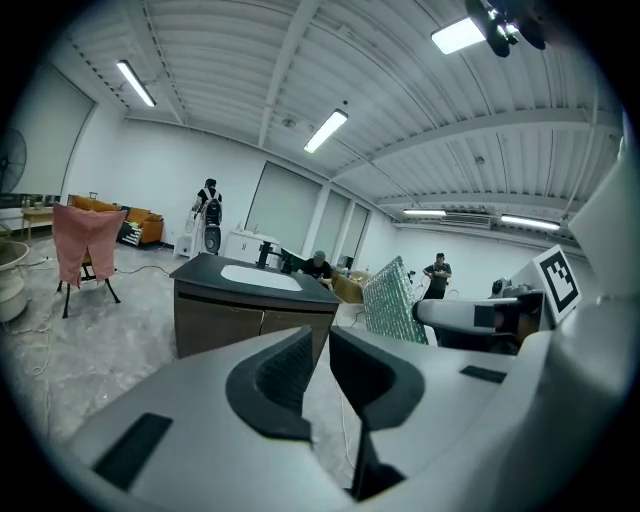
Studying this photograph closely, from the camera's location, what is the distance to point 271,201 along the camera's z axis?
3.433 meters

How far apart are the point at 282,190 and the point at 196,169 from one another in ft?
6.695

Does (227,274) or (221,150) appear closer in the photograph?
(227,274)

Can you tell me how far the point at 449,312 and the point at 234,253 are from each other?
3201 mm

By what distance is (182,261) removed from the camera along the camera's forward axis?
221.7 cm

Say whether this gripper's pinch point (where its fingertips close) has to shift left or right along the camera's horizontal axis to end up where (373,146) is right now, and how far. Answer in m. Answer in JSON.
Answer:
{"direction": "right", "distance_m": 0.900}

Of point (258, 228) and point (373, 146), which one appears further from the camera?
point (258, 228)

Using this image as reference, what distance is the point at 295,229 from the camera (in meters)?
3.816

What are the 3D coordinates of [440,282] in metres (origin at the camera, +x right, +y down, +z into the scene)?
(2.645, 0.623, 2.806)

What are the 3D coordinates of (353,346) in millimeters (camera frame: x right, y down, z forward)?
(20, 55, 82)

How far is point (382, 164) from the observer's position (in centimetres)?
261.6

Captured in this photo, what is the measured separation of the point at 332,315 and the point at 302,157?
11.770 feet

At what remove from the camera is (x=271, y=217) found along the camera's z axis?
3.506 metres

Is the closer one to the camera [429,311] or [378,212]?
[429,311]

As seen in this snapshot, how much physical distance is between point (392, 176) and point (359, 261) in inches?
106.00

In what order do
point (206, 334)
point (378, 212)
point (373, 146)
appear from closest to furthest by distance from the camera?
1. point (206, 334)
2. point (373, 146)
3. point (378, 212)

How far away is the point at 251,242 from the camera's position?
2.854 m

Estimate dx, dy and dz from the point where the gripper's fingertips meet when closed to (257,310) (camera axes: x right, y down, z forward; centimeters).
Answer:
(-28.5, 19.3, 50.2)

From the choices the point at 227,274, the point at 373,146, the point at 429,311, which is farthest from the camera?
the point at 373,146

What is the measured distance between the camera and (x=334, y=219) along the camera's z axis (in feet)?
13.957

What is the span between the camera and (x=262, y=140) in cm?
252.2

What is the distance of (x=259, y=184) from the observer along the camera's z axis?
10.624ft

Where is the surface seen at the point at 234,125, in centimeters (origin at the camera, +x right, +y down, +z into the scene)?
(-178.9, -268.1, 230.8)

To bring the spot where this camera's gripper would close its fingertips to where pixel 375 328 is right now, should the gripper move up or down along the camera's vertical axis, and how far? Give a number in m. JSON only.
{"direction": "down", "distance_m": 0.043}

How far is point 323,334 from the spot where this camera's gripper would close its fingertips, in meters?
0.801

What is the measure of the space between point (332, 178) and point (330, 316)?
3.581 meters

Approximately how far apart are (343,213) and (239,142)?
328.9cm
